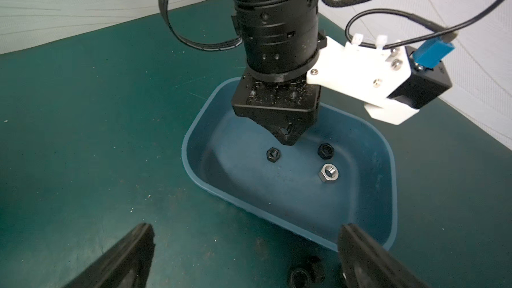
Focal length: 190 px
State whether the black nut @ (325, 152) appears left or right of the gripper. Answer: Right.
Along the gripper's forward direction, how far do the fingertips have left to the black nut @ (325, 152)? Answer: 19.6 cm.
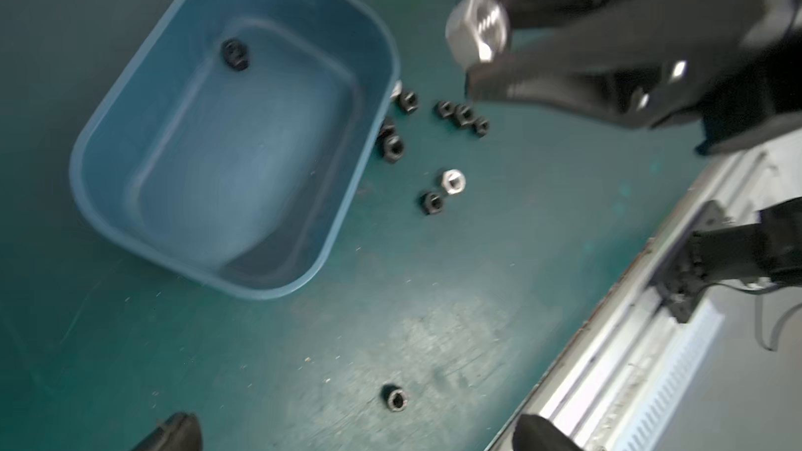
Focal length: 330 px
State whether the shiny silver nut @ (477, 25) appears left or right of the gripper. Answer: Right.
Along the gripper's forward direction, how far do the fingertips have left to the shiny silver nut @ (477, 25)? Answer: 7.6 cm.
